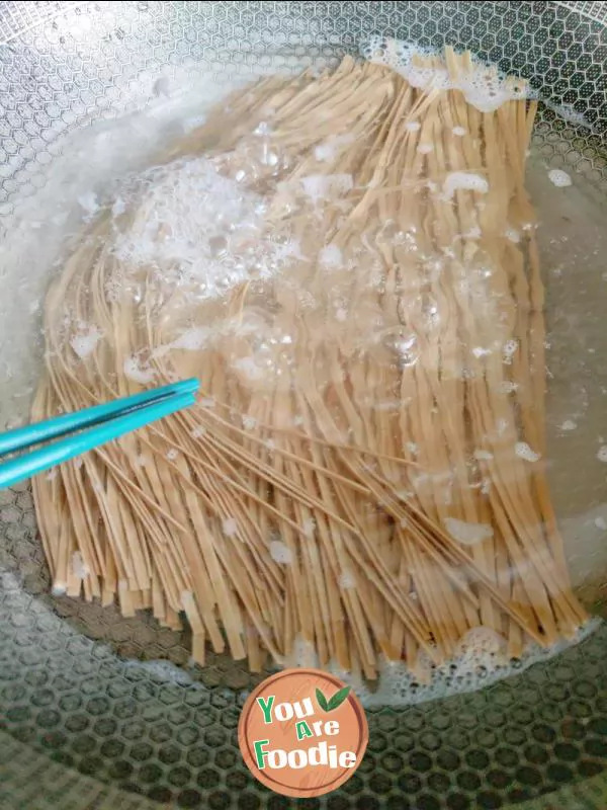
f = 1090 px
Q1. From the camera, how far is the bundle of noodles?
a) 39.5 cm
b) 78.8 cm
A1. a) 39.5 cm

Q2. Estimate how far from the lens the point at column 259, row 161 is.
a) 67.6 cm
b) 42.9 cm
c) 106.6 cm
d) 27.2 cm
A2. b) 42.9 cm

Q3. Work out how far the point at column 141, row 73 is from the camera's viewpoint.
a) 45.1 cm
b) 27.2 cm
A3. a) 45.1 cm

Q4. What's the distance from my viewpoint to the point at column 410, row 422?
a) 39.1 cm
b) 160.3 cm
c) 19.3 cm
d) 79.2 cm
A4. a) 39.1 cm

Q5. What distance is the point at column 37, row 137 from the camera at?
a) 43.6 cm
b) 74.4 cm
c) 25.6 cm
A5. a) 43.6 cm

